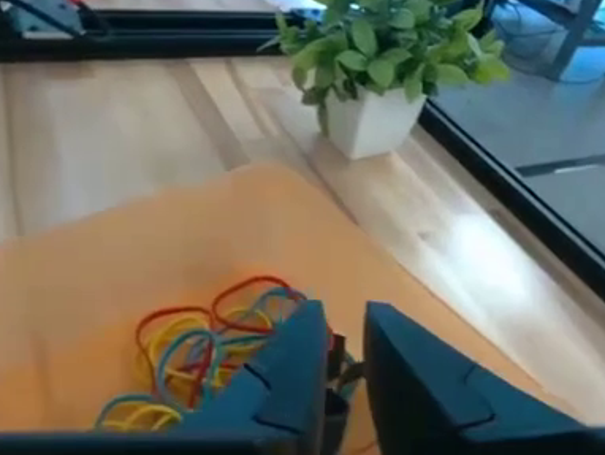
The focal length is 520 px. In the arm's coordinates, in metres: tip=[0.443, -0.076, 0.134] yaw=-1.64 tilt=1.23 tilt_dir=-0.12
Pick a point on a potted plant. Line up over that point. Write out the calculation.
Potted plant: at (387, 53)
Where the gripper would land: below the image
Error right in the image: about 0.049 m
Error up in the image: about 0.274 m
Image right, in the arm's axes = (cos(yaw), sin(yaw)) = (cos(-1.64), sin(-1.64)) = (-0.069, -0.998)
Image up, in the arm's axes = (-sin(yaw), cos(yaw)) = (0.998, -0.069)
Move = error right * image right + error up * image up = 0.049 * (-0.069, -0.998) + 0.274 * (0.998, -0.069) = (0.270, -0.068) m
New position = tip + move = (0.443, -0.076) + (0.270, -0.068) = (0.713, -0.144) m
Distance to move = sqrt(0.270^2 + (-0.068)^2) = 0.278 m
Already lined up (within 0.02 m)? 0.278 >= 0.02, so no
